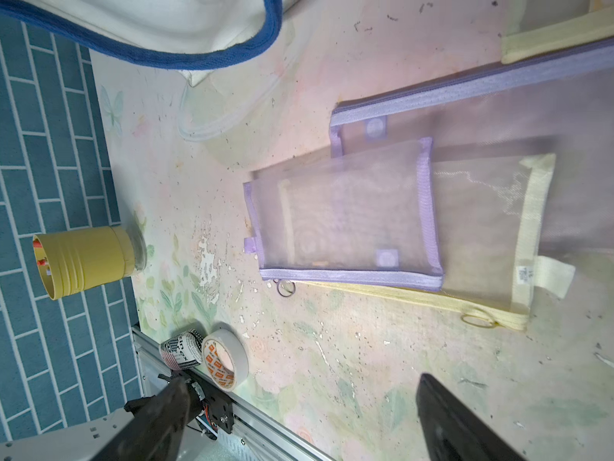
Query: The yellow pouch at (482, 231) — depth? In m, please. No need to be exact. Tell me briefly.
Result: The distance from the camera to the yellow pouch at (482, 231) is 0.21 meters.
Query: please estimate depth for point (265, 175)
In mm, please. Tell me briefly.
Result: In camera coordinates, point (265, 175) has a depth of 323 millimeters.
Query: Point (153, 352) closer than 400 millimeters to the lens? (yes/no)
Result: No.
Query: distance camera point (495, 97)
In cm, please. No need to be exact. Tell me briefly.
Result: Point (495, 97) appears at a camera distance of 19 centimeters.
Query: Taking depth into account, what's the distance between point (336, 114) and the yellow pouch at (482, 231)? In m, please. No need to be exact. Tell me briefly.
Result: The actual distance between point (336, 114) and the yellow pouch at (482, 231) is close to 0.16 meters.
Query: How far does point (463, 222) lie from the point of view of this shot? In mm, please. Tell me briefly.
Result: Point (463, 222) has a depth from the camera of 215 millimeters.
